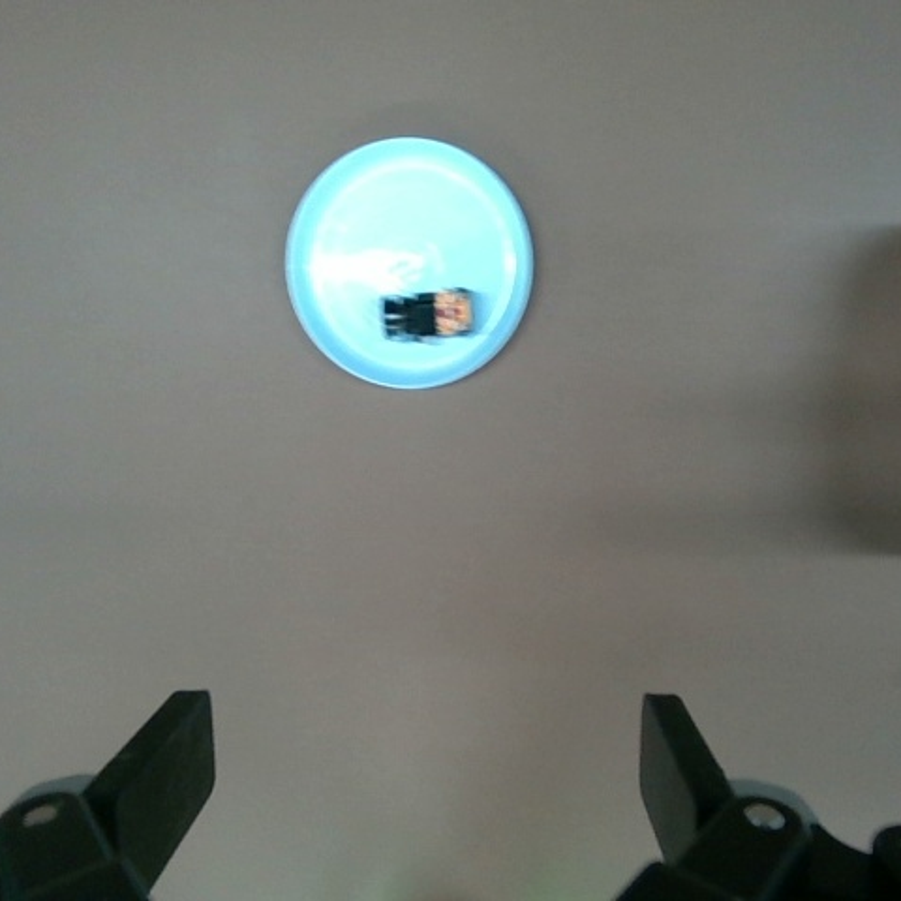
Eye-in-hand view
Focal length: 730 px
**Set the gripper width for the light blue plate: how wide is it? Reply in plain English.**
The light blue plate has a width of 18.8 cm.

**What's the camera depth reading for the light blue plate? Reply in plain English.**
In camera coordinates, the light blue plate has a depth of 55.6 cm.

